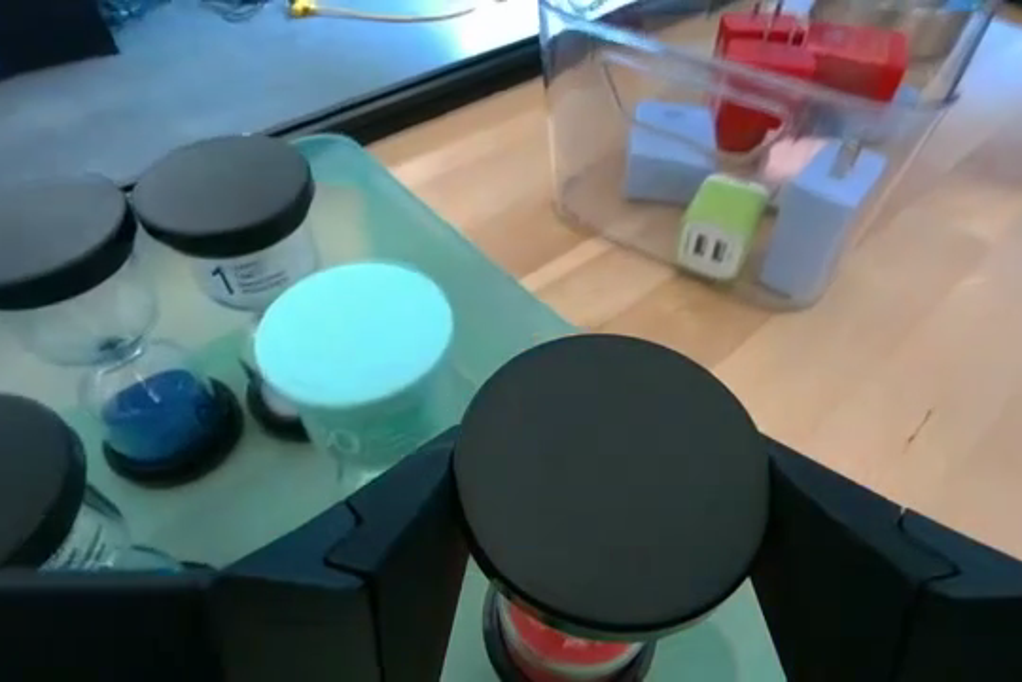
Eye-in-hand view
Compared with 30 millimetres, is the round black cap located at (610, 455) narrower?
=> No.
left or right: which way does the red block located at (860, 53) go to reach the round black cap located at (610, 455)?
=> Left.
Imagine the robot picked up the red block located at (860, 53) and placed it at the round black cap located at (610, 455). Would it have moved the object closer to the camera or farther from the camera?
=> Closer.
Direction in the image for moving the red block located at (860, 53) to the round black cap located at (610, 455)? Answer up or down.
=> Down.
